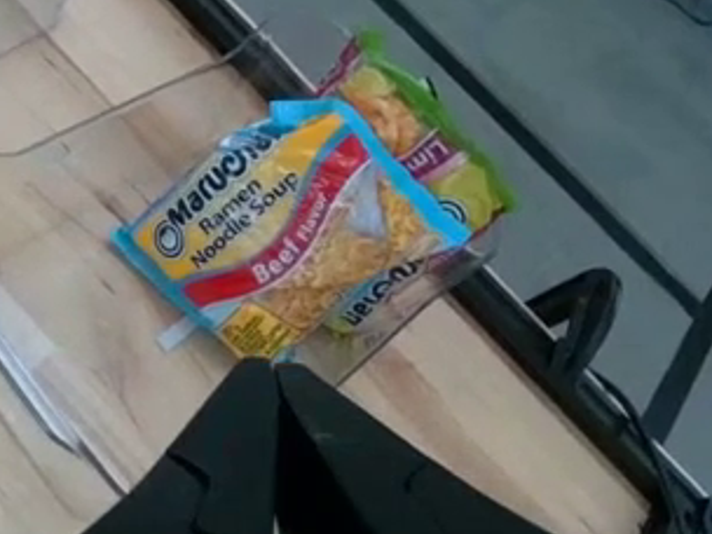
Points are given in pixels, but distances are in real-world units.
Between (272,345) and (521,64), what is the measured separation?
209.0cm

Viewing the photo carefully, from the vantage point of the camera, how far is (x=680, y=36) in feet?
9.373

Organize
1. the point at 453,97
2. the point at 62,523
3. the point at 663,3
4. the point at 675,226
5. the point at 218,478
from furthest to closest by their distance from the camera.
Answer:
the point at 663,3 → the point at 675,226 → the point at 453,97 → the point at 62,523 → the point at 218,478

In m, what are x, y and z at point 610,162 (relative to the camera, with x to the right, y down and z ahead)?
(0.699, -0.295, 2.324)

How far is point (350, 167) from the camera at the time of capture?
370mm

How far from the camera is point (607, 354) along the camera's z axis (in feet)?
6.432

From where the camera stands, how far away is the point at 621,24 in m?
2.701

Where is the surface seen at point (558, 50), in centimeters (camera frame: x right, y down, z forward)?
(59.5, -65.6, 245.6)

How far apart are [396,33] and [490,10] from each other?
41.1 centimetres

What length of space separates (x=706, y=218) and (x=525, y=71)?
0.676 metres

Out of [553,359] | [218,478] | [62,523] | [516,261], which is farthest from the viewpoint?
[516,261]

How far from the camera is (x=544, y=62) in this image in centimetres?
238.9

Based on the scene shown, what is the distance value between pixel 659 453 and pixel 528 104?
6.019ft

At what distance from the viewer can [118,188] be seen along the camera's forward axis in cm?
42.6

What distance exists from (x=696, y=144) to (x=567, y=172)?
0.624 metres

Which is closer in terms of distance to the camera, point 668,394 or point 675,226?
point 668,394

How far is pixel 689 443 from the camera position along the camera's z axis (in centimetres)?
196.4

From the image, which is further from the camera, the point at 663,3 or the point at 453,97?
the point at 663,3

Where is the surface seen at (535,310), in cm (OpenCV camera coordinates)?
(12.0, 3.0, 56.1)

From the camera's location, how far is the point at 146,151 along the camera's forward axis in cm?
44.7

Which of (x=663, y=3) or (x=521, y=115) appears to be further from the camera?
(x=663, y=3)

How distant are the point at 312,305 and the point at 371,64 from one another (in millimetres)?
125

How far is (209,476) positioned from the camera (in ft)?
0.225
